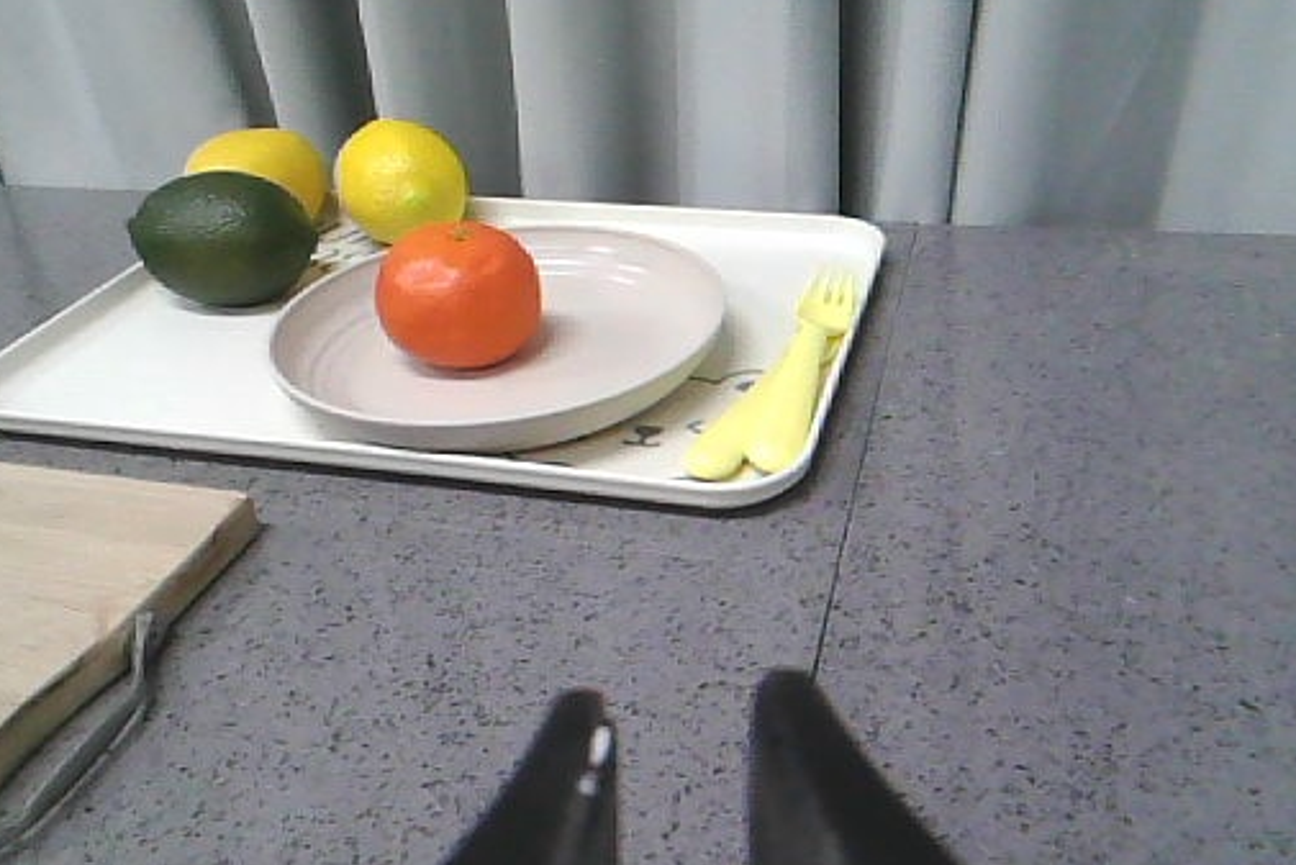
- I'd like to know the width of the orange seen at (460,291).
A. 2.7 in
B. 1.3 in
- A
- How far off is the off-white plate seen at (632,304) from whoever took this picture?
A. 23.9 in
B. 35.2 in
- A
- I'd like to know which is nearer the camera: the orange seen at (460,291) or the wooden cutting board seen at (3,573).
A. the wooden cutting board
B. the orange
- A
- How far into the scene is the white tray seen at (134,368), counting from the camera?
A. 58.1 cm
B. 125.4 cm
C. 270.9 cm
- A
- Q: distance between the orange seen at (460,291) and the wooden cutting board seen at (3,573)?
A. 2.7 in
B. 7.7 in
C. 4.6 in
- B
